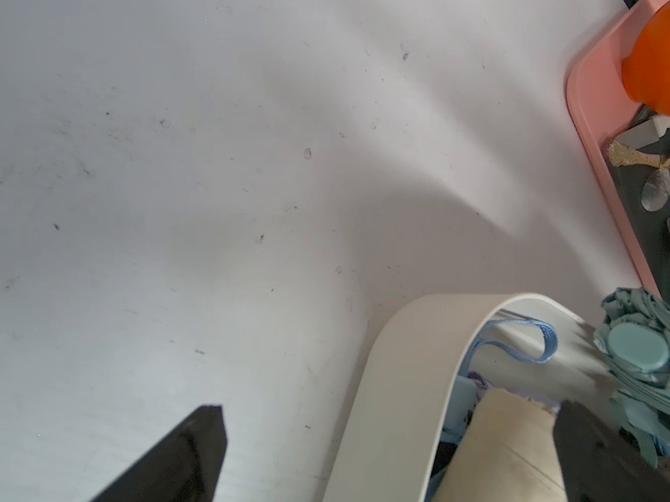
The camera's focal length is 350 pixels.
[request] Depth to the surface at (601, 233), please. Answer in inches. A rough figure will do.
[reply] Roughly 12 in from the viewpoint.
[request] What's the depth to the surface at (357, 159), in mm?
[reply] It's 197 mm away.
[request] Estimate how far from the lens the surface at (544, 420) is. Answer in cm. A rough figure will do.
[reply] It's about 13 cm away.
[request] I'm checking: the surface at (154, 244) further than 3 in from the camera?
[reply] Yes.
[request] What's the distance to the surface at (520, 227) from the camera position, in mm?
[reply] Somewhere near 250 mm.
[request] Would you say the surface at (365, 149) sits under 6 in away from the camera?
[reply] No.
